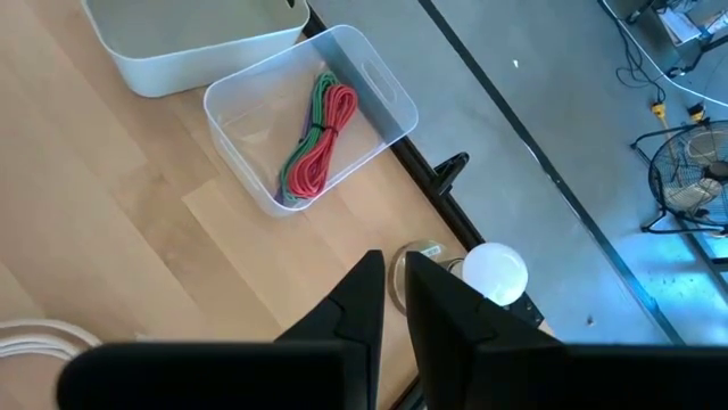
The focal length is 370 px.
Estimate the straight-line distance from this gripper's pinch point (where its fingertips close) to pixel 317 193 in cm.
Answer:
28.1

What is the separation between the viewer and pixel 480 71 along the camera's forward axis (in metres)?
1.822

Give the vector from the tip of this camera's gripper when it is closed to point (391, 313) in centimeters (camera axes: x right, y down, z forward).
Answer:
(2.4, 10.9, 32.1)

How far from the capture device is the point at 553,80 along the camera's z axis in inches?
80.36

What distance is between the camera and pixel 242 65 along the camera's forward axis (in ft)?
1.307

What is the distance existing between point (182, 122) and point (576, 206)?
1.962 m

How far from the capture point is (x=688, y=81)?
2636 mm

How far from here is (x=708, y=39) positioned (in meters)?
2.609

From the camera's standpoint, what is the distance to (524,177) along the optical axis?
177.3 cm

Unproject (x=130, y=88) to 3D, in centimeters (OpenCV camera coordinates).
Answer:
(-23.7, -11.8, 37.5)

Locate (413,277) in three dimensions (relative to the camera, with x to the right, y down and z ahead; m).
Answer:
(0.013, 0.018, 0.093)

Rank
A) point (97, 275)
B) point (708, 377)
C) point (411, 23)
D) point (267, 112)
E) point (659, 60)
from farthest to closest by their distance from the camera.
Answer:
1. point (659, 60)
2. point (411, 23)
3. point (267, 112)
4. point (97, 275)
5. point (708, 377)

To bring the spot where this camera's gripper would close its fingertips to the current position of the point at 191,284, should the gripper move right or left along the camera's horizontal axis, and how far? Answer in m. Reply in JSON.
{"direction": "left", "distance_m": 0.176}

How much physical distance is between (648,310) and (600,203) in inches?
23.98

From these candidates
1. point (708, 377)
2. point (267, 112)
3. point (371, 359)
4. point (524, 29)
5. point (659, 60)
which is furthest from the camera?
point (659, 60)

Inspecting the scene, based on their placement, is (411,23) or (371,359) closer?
(371,359)

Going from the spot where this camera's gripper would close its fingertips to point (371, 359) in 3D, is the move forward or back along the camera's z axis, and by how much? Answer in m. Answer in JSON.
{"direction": "back", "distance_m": 0.045}

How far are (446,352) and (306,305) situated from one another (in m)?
0.340

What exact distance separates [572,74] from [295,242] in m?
2.297

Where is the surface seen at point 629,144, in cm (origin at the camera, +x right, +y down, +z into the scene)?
(160.2, -35.9, 219.3)

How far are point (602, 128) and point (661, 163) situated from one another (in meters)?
0.382

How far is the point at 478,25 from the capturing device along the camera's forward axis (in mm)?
1895

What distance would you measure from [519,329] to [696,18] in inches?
142.61

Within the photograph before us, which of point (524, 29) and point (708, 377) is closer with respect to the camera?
point (708, 377)

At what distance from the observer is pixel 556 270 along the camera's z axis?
1713 mm

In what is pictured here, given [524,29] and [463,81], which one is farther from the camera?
[524,29]

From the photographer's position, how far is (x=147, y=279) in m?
0.343
